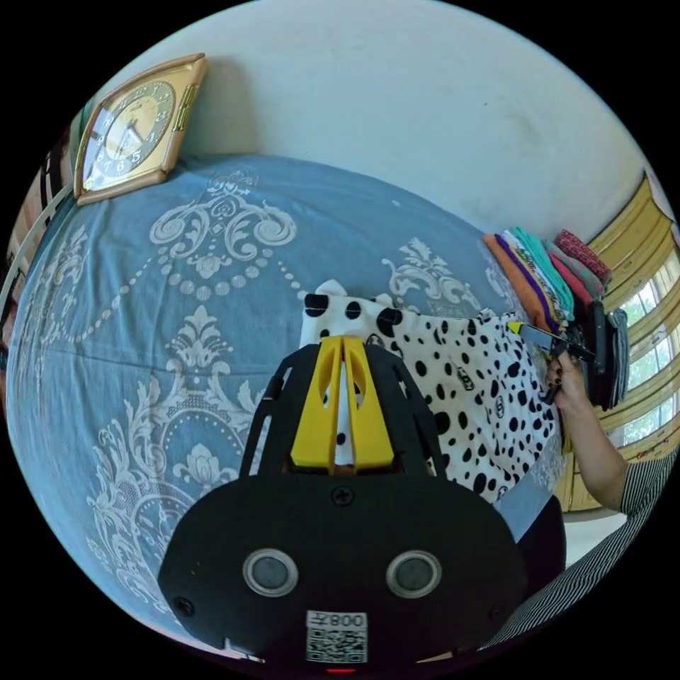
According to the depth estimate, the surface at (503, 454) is 13.3 inches from the camera.
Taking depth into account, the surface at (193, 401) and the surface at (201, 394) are 0.6 inches apart.
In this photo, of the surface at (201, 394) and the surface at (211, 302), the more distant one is the surface at (211, 302).
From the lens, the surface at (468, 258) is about 24.8 inches away.
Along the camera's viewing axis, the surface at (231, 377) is 9.7 inches out.
